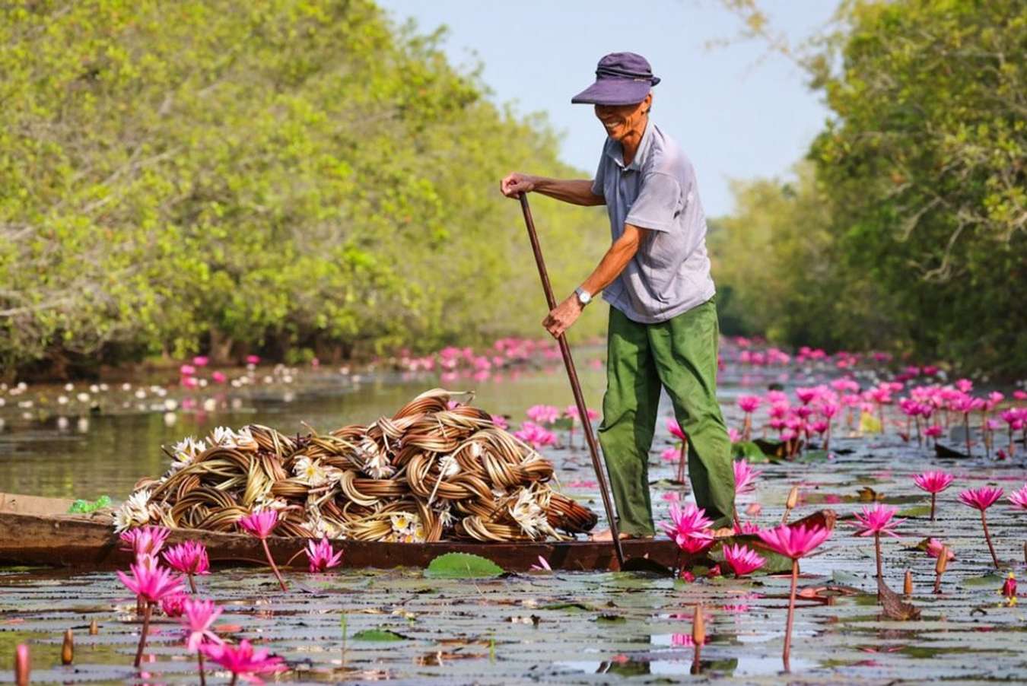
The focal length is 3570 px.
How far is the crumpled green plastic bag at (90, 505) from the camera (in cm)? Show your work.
Opposite edges: (68, 509), (111, 502)
True span ≈ 20.2 cm
Span in the image = √((111 - 68)² + (509 - 502)²) = 44 px
Distance from the camera = focal length · true span / span in the image = 3570 · 20.2 / 44 = 1639.0 cm
